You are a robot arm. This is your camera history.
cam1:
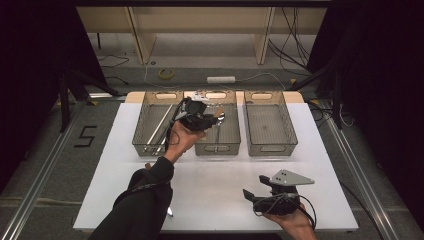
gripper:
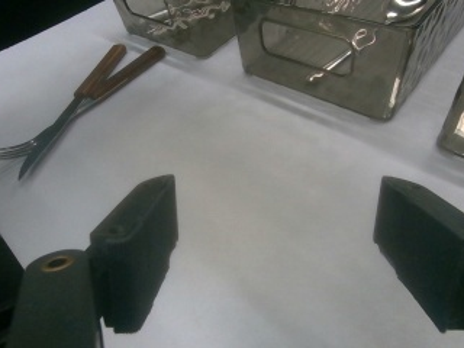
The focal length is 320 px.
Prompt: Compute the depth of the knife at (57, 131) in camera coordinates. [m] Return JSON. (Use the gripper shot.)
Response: {"result_m": 0.299}

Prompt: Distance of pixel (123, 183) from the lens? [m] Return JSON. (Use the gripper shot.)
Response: {"result_m": 0.249}

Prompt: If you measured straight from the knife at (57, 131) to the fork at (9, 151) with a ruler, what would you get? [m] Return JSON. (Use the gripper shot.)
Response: {"result_m": 0.043}

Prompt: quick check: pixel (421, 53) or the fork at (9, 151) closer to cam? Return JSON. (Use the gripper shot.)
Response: {"result": "pixel (421, 53)"}

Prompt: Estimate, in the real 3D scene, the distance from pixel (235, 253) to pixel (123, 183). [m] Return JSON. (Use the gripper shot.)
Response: {"result_m": 0.110}

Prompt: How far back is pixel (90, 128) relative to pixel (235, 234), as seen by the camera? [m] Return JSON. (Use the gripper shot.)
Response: {"result_m": 0.097}

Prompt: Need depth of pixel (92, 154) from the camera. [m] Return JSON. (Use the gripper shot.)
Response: {"result_m": 0.277}

